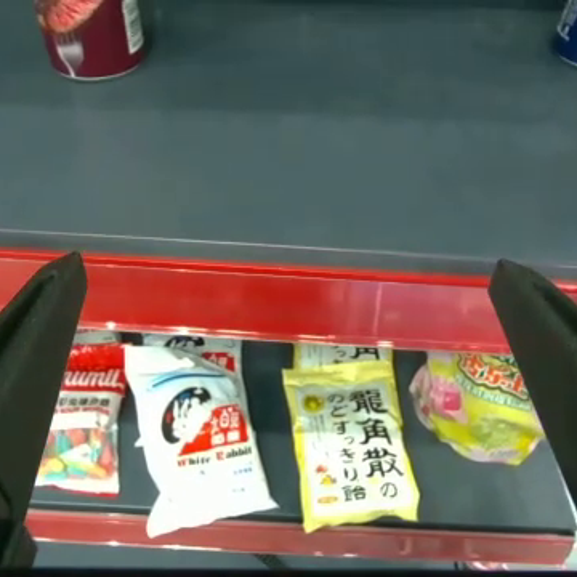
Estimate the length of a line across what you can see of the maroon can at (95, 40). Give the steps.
Real size ≈ 5.7 cm
Edge pixels: (44, 40), (143, 40)
Size in pixels = 143 − 44 = 99 px
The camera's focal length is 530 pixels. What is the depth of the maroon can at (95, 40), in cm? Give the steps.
Distance = focal length × real size / size in pixels = 530 × 5.7 / 99 = 30.5 cm
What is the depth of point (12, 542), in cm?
6.3
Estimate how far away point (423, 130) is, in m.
0.27
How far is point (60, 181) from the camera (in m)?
0.25
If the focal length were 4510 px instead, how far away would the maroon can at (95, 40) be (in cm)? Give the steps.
Distance = focal length × real size / size in pixels = 4510 × 5.7 / 99 = 259.7 cm
